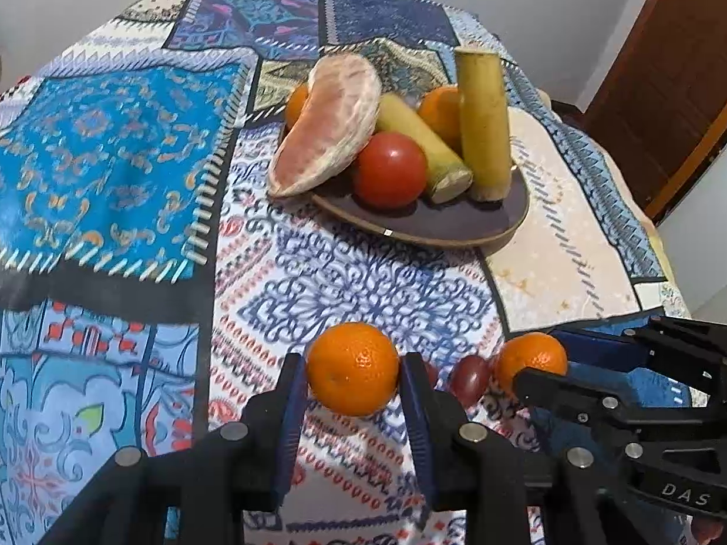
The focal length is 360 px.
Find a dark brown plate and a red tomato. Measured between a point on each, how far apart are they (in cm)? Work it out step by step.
Dark brown plate: at (460, 222), depth ≈ 24.0 cm
Red tomato: at (391, 162), depth ≈ 20.7 cm
Gap across the image ≈ 5.9 cm
Depth gap = 24.0 - 20.7 = 3.3 cm
Straight-line distance = √(gap across the image² + depth gap²) = √(5.9² + 3.3²) = 6.8 cm
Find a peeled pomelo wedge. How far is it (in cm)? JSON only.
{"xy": [336, 122], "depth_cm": 19.5}
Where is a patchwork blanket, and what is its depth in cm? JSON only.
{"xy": [108, 281], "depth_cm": 17.0}
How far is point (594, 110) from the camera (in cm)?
170.0
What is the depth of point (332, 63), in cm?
20.8
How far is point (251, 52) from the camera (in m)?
0.341
